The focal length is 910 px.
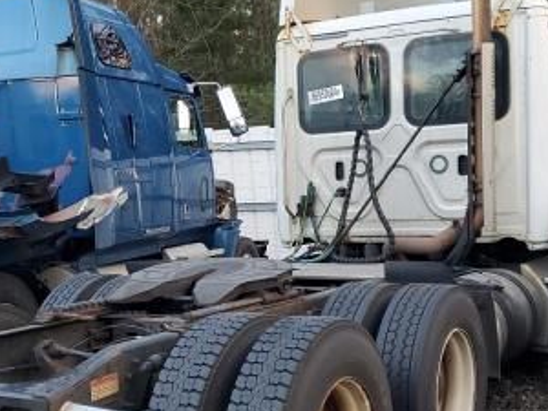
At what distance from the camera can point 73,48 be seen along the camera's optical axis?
6.56 metres

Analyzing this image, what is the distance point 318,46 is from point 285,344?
4.00 metres

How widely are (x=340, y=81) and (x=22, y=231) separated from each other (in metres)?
2.45

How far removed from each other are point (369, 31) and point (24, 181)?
2.65 meters

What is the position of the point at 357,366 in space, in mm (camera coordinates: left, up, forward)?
(-290, -564, 3174)

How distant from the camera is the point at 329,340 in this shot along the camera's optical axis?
3060 millimetres

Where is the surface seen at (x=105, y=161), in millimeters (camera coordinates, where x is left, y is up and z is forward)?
(1247, 321, 6695)

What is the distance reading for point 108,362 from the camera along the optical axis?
9.79ft

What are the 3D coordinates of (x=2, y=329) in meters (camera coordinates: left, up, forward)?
(1.11, -0.51, 3.66)

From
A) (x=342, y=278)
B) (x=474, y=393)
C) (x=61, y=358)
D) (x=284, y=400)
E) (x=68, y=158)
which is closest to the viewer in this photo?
(x=284, y=400)

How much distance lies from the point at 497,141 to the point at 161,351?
358 centimetres

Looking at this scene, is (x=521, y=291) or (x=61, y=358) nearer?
(x=61, y=358)

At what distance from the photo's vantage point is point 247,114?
1785cm

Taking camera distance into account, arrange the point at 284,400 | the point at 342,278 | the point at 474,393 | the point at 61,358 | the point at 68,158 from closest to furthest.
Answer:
the point at 284,400, the point at 61,358, the point at 474,393, the point at 342,278, the point at 68,158

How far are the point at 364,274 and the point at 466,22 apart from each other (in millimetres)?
1927

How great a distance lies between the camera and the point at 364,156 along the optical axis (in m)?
6.50

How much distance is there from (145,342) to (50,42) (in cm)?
398

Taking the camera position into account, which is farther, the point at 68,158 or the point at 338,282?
the point at 68,158

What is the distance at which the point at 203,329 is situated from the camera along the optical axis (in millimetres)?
3127

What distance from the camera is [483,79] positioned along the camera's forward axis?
18.5ft

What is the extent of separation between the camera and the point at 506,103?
6152 millimetres

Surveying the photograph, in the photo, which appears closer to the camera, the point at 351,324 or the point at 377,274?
the point at 351,324

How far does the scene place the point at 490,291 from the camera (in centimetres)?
514
